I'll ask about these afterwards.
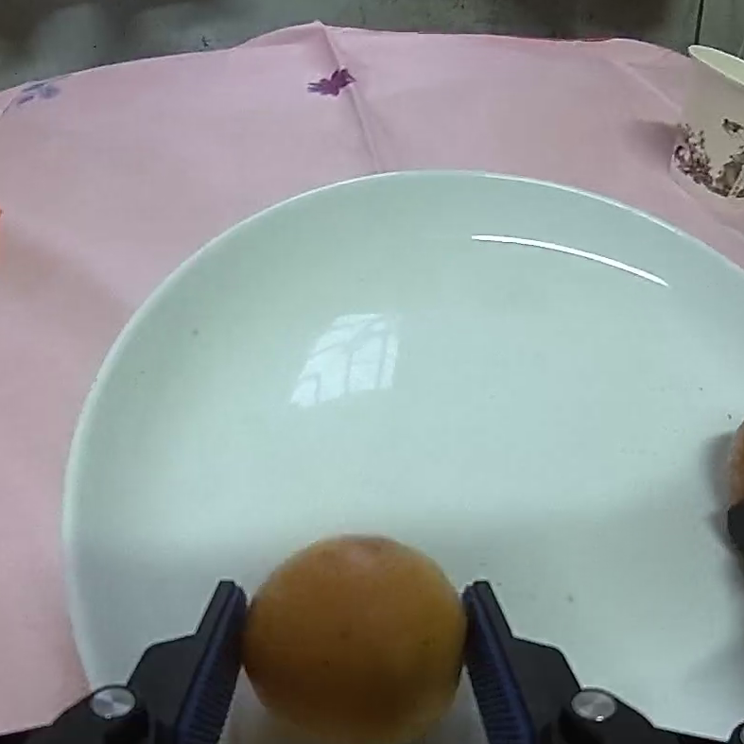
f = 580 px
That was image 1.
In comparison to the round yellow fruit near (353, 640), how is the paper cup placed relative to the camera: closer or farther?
Farther

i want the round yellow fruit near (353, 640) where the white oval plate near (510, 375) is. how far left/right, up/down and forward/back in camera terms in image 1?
Right 5 centimetres; up 6 centimetres; forward 9 centimetres

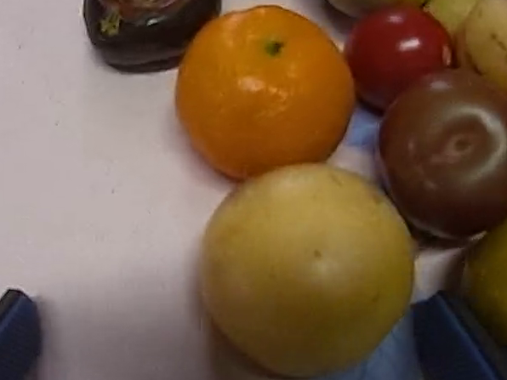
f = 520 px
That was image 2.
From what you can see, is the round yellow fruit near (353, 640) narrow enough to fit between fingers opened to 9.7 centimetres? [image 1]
Yes

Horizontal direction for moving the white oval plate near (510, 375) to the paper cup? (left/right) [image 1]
Right

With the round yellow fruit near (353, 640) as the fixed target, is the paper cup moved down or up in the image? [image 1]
Down

